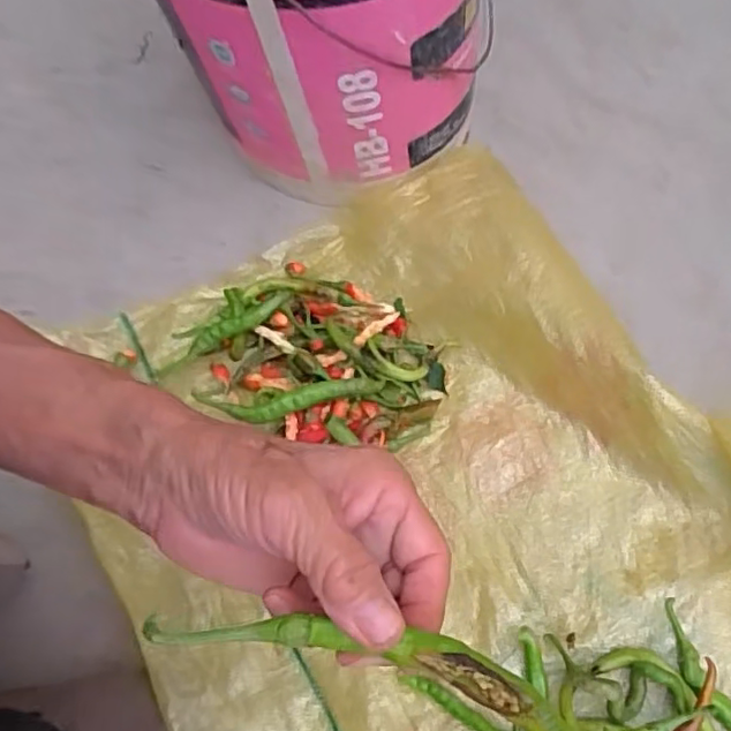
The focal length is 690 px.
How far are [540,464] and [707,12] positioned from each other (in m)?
0.545

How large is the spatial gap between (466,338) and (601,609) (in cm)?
27.1

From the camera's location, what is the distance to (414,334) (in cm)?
66.3

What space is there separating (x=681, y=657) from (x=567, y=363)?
0.856 feet

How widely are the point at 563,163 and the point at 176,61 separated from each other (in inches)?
16.93

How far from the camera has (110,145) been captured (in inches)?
32.42

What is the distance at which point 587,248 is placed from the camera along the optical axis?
67.9 centimetres

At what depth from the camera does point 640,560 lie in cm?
53.5

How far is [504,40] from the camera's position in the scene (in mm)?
800

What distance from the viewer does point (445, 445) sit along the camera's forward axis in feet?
2.010

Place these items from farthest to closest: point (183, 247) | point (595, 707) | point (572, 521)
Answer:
1. point (183, 247)
2. point (572, 521)
3. point (595, 707)

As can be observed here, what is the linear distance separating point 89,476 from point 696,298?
1.809 ft

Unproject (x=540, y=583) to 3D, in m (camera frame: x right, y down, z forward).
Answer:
(0.148, 0.185, 0.543)

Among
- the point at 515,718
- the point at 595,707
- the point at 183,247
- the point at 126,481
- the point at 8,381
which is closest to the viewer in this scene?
the point at 515,718

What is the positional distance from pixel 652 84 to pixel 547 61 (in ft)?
0.380

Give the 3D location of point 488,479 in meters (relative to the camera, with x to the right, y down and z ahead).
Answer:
(0.111, 0.102, 0.588)

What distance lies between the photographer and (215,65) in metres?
0.633

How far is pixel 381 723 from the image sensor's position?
51.1cm

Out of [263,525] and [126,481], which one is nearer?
[263,525]

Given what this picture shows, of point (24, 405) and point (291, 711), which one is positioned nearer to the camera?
point (24, 405)

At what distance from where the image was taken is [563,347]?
1.870 feet

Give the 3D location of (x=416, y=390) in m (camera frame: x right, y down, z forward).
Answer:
(0.052, 0.026, 0.636)

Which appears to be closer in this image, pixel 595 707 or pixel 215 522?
pixel 215 522
